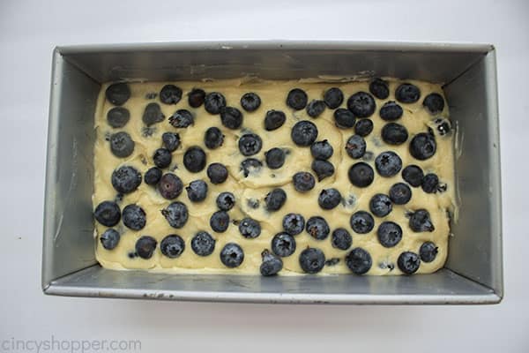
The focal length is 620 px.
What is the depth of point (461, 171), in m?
0.340
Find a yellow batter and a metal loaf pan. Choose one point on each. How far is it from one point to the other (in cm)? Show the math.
Yellow batter: at (270, 179), depth: about 34.7 cm
Metal loaf pan: at (275, 62), depth: about 33.5 cm
Difference in the image plane: about 6.3 cm
Depth difference = 34.7 - 33.5 = 1.2 cm
Distance = sqrt(difference in the image plane^2 + depth difference^2) = sqrt(6.3^2 + 1.2^2) = 6.4 cm
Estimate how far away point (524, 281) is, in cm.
36.5
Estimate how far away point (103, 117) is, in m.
0.354
